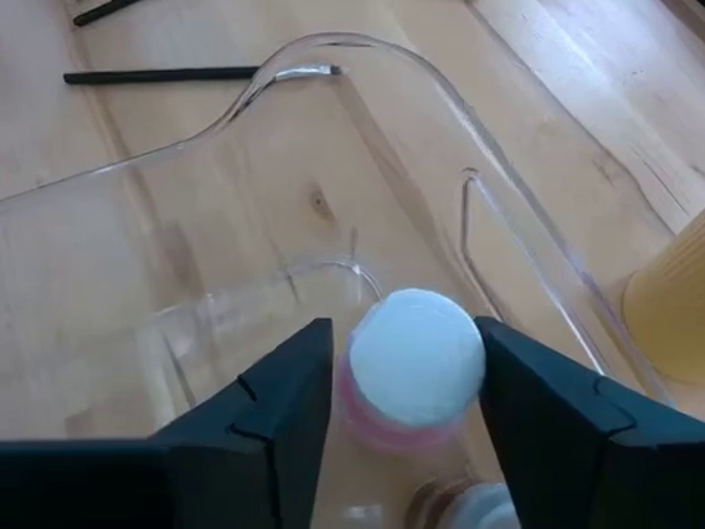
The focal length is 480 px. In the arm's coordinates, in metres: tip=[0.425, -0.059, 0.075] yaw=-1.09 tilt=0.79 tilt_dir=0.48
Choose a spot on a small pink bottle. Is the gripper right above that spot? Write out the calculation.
Small pink bottle: pixel (411, 360)
Spot straight below the gripper: (414, 341)
Error right in the image ≈ -0.003 m
Error up in the image ≈ -0.010 m
Image right, in the arm's axes = (cos(yaw), sin(yaw)) = (cos(-1.09), sin(-1.09)) = (0.462, -0.887)
Image up, in the arm's axes = (-sin(yaw), cos(yaw)) = (0.887, 0.462)
Move = error right × image right + error up × image up = -0.003 × (0.462, -0.887) + (-0.010) × (0.887, 0.462) = (-0.010, -0.002) m
New position = tip + move = (0.425, -0.059) + (-0.010, -0.002) = (0.415, -0.061) m
Distance to move = √((-0.010)² + (-0.002)²) = 0.010 m
Lined up (within 0.02 m)? 0.010 < 0.02, so yes
